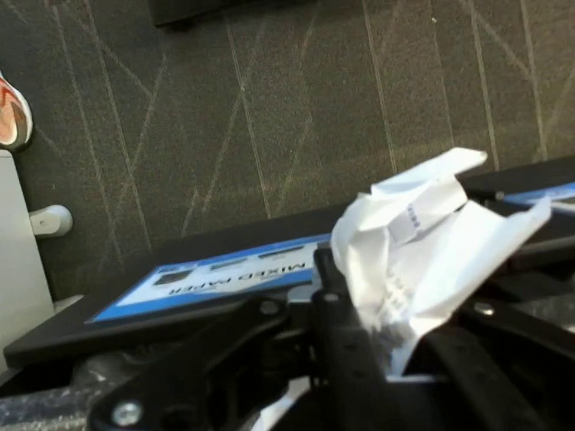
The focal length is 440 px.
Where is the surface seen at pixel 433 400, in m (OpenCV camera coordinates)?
(0.029, 0.037, 0.089)

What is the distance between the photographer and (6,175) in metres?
0.964

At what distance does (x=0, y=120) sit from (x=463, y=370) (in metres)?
1.129

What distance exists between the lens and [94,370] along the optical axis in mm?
402

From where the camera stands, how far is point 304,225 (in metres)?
0.771

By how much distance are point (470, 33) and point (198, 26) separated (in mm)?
588

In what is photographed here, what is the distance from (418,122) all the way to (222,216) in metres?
0.492

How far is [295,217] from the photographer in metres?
0.933

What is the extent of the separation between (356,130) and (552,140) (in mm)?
421

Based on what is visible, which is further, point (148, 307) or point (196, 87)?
point (196, 87)

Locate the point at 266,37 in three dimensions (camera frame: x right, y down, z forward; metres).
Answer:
(-0.047, -0.394, 0.973)

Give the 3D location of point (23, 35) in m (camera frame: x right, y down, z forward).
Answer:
(-0.608, -0.416, 0.985)

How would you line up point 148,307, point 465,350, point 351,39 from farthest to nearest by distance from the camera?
point 351,39 → point 148,307 → point 465,350

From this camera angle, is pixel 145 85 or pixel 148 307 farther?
pixel 145 85

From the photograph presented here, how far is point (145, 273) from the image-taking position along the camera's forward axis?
0.615 meters

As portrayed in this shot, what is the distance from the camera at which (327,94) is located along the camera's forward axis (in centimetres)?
98.5

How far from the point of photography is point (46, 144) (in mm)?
1021

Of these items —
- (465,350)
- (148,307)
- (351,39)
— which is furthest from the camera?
(351,39)

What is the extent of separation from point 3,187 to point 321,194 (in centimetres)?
71.1

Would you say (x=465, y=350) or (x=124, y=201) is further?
(x=124, y=201)

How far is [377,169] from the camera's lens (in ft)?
3.296

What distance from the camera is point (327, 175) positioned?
101.0 cm
